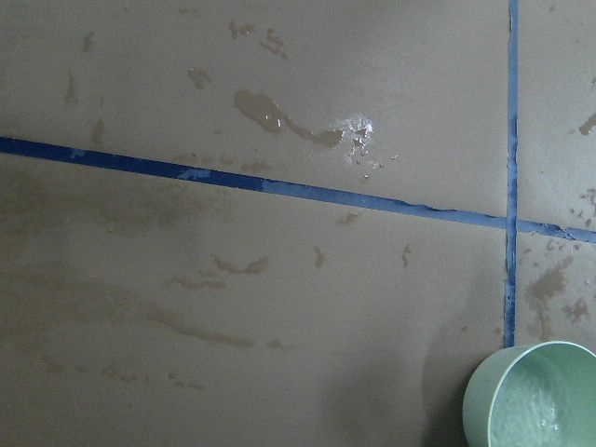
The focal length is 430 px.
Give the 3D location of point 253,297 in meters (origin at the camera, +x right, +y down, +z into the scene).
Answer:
(-0.031, 0.049, 0.298)

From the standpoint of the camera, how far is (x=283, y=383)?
29.7 cm

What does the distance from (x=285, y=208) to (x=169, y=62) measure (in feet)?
0.423

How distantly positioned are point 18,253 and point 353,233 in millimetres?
220

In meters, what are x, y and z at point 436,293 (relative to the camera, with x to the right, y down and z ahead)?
(0.107, 0.052, 0.336)

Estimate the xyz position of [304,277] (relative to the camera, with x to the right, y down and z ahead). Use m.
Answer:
(0.005, 0.036, 0.309)

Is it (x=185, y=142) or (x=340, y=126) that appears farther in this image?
(x=340, y=126)

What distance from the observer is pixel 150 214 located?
0.936 feet

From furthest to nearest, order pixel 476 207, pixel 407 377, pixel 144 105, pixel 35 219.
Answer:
1. pixel 476 207
2. pixel 407 377
3. pixel 144 105
4. pixel 35 219

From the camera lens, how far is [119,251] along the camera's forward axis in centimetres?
27.7

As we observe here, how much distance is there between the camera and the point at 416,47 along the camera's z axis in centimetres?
35.7

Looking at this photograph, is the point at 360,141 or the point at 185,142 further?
the point at 360,141

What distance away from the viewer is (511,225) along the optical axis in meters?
0.362

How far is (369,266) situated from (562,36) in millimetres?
294

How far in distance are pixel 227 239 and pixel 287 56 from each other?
0.477ft

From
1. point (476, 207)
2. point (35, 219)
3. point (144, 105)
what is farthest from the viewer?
point (476, 207)

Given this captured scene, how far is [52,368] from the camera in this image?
0.853 ft

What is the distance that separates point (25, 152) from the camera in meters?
0.269

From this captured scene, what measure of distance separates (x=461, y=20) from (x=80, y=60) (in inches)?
12.02

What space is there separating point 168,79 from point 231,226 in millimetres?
111

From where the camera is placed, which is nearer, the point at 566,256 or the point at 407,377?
the point at 407,377

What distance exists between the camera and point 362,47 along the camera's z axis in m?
0.344

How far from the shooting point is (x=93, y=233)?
0.275 metres
